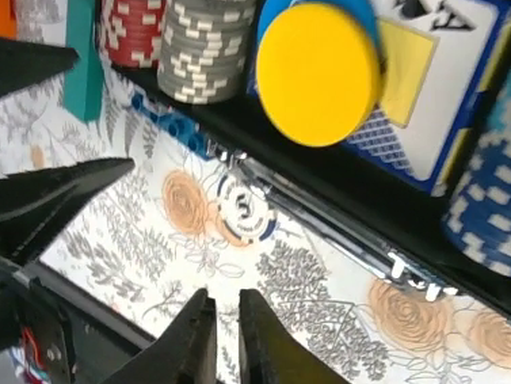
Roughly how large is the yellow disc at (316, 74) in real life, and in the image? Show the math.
Real size ≈ 4.8 cm
Endpoints: (274, 22), (358, 125)
Size in pixels = √((358 - 274)² + (125 - 22)²) = 133 px
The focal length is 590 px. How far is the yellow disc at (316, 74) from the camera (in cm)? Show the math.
Distance = focal length · real size / size in pixels = 590 · 4.8 / 133 = 21.3 cm
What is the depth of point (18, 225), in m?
0.275
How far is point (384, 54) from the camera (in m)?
0.198
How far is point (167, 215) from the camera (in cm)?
36.3
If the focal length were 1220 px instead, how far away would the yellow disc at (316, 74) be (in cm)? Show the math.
Distance = focal length · real size / size in pixels = 1220 · 4.8 / 133 = 44.0 cm
